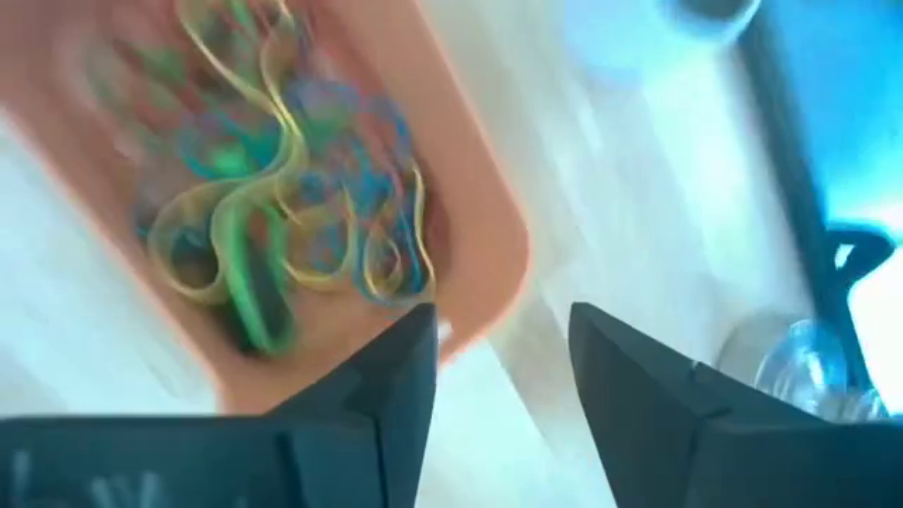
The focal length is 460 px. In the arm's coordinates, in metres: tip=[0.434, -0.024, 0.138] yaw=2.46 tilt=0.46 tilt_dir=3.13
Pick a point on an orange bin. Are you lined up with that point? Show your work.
Orange bin: at (481, 256)
Where the gripper would land: (378, 271)
Offset right in the image ≈ 0.042 m
Offset up in the image ≈ 0.008 m
Image right, in the arm's axes = (cos(yaw), sin(yaw)) = (cos(2.46), sin(2.46)) = (-0.777, 0.630)
Image up, in the arm's axes = (-sin(yaw), cos(yaw)) = (-0.630, -0.777)
Move = offset right × image right + offset up × image up = 0.042 × (-0.777, 0.630) + 0.008 × (-0.630, -0.777) = (-0.038, 0.020) m
New position = tip + move = (0.434, -0.024) + (-0.038, 0.020) = (0.396, -0.004) m
Distance to move = √((-0.038)² + 0.020²) = 0.043 m
Lined up (within 0.02 m)? 0.043 ≥ 0.02, so no
